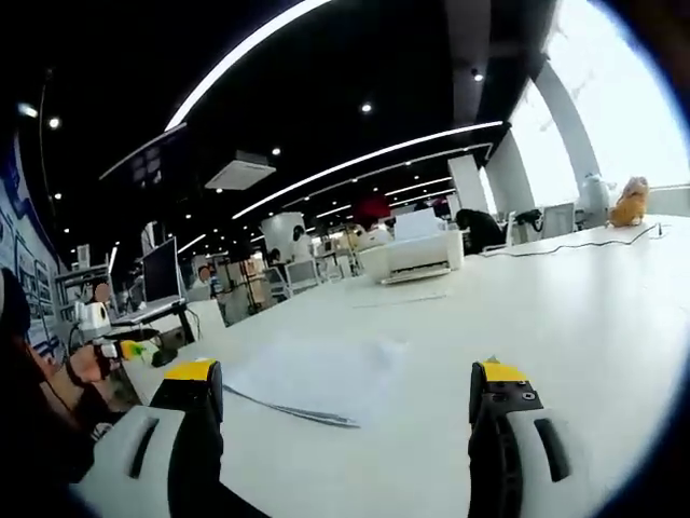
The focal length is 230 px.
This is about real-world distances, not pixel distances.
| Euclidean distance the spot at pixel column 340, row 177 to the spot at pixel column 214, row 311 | 13.9 feet |
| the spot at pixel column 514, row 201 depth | 13.2 feet |
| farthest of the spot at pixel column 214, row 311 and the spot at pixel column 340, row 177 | the spot at pixel column 340, row 177 |
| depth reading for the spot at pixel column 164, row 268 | 2.3 feet |
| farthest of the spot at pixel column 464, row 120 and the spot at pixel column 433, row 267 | the spot at pixel column 464, row 120 |
